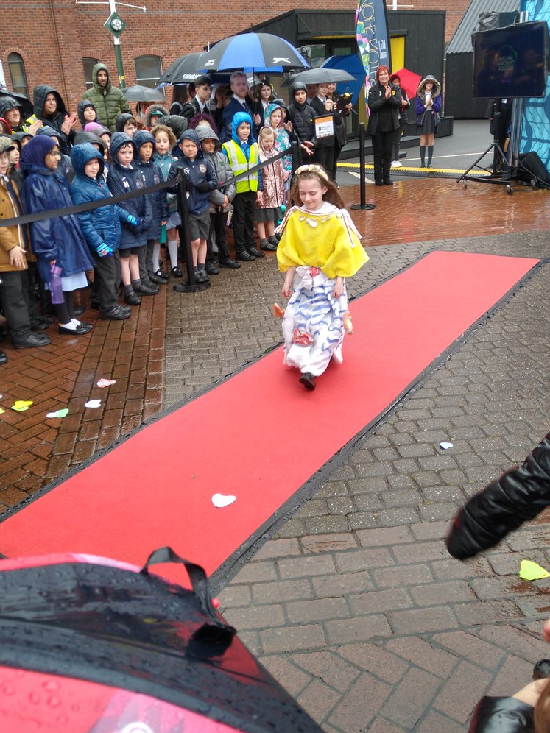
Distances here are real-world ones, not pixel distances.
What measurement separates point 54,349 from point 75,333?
0.42 m

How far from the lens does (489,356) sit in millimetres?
5731

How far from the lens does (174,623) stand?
120cm

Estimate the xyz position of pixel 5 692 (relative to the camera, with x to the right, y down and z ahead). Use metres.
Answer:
(-0.35, 0.42, 0.87)

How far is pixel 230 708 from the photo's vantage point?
103cm

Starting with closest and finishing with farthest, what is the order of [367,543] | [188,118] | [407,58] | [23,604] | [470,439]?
[23,604] → [367,543] → [470,439] → [188,118] → [407,58]

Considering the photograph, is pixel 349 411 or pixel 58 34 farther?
pixel 58 34

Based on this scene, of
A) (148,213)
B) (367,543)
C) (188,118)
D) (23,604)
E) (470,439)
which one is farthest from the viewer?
(188,118)

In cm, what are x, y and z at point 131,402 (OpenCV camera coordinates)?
(-116, 29, 534)

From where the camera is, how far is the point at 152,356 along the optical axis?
20.3ft

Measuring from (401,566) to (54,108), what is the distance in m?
8.62

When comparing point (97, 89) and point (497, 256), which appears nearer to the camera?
point (497, 256)

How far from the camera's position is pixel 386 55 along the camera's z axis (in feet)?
44.5

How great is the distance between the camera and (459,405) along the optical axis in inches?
195

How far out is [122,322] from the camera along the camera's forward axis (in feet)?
23.2

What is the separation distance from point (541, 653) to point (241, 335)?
432cm

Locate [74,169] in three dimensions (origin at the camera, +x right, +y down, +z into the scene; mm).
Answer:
(-2124, -2089, 6906)

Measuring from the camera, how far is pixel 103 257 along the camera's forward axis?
6.94 m

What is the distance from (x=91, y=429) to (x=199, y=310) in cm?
269

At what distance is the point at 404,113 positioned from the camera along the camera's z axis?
13902 mm

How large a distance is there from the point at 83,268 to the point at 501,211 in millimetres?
7228

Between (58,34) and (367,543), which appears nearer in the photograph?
(367,543)

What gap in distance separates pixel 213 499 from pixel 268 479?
39 cm
